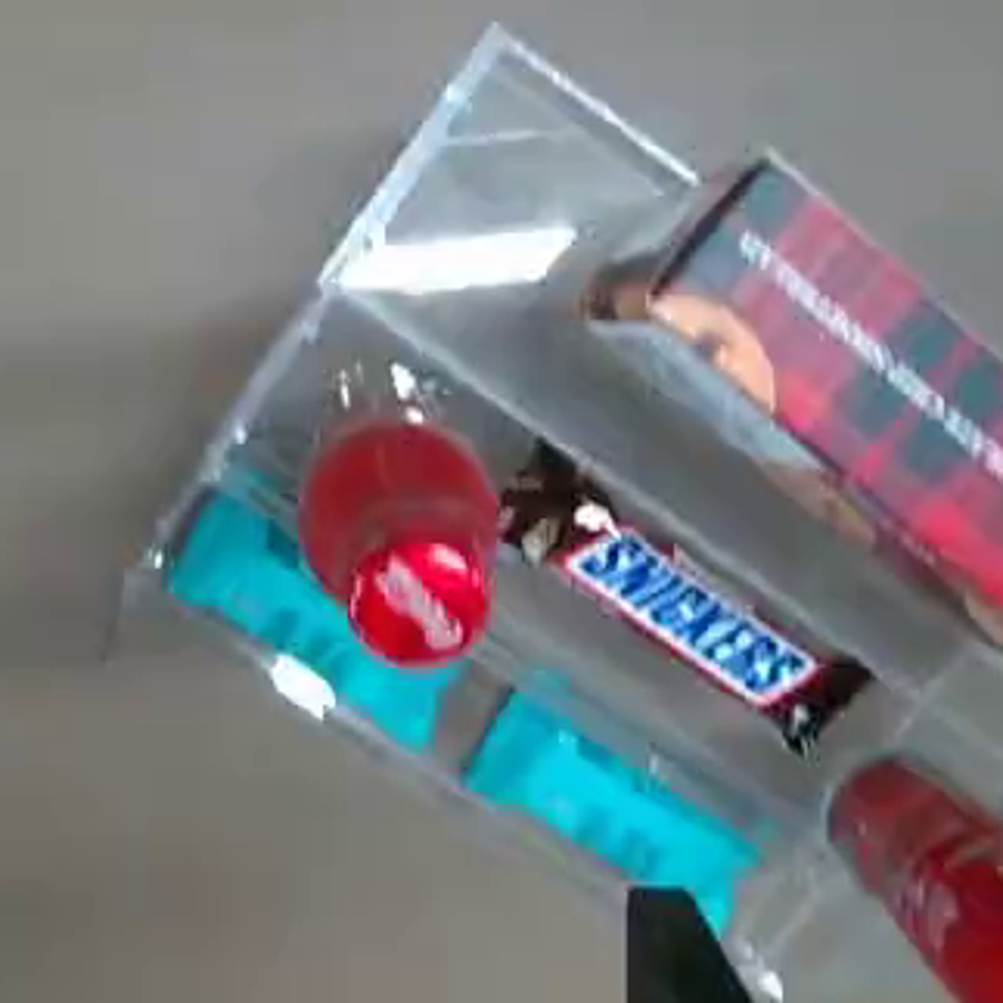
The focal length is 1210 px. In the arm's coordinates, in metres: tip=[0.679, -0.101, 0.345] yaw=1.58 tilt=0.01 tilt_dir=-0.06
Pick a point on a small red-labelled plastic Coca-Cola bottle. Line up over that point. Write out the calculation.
Small red-labelled plastic Coca-Cola bottle: pixel (399, 507)
Spot straight below the gripper: (334, 502)
Offset right in the picture: about 0.017 m
Offset up in the picture: about 0.036 m
Picture right, in the arm's axes = (cos(yaw), sin(yaw)) = (cos(1.58), sin(1.58)) = (-0.009, 1.000)
Picture up, in the arm's axes = (-sin(yaw), cos(yaw)) = (-1.000, -0.009)
Move = offset right * picture right + offset up * picture up = 0.017 * (-0.009, 1.000) + 0.036 * (-1.000, -0.009) = (-0.036, 0.017) m
New position = tip + move = (0.679, -0.101) + (-0.036, 0.017) = (0.643, -0.084) m
Length of the move = sqrt((-0.036)^2 + 0.017^2) = 0.040 m
Lined up already (within 0.02 m)? 0.040 >= 0.02, so no
